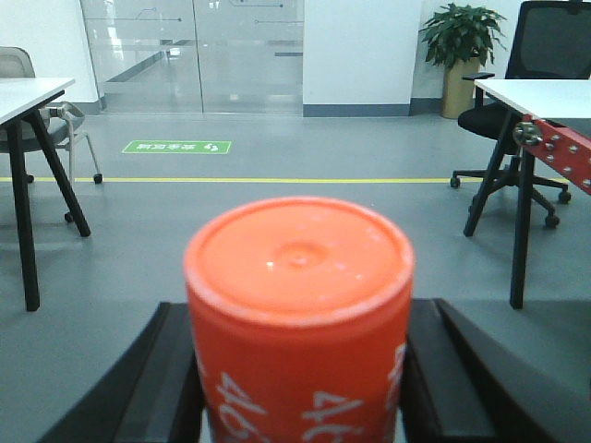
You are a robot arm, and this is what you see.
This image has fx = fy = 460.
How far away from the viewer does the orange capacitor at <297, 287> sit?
Close to 3.0 inches.
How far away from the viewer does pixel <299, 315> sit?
It's about 2.8 inches away.
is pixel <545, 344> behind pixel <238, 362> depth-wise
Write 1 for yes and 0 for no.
1
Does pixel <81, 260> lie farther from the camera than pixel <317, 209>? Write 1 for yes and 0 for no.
1
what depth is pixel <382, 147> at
134.3 inches.
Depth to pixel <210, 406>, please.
Estimated at 3.4 inches.
